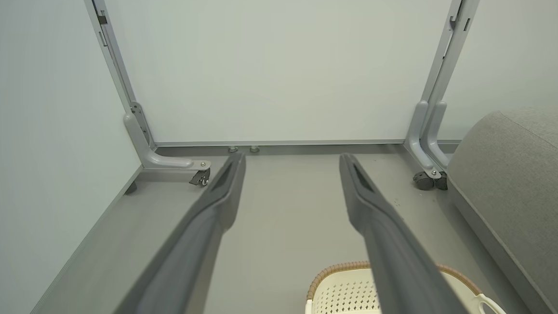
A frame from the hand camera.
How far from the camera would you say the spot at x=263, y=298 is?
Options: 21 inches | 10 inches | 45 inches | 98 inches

21 inches

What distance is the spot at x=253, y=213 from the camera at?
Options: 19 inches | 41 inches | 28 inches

28 inches

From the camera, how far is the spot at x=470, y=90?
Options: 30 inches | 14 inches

30 inches

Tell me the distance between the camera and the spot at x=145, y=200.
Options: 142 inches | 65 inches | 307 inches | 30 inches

30 inches

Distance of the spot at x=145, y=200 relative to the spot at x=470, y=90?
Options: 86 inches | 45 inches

45 inches

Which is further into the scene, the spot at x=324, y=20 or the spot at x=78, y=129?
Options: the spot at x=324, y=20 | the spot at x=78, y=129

the spot at x=324, y=20

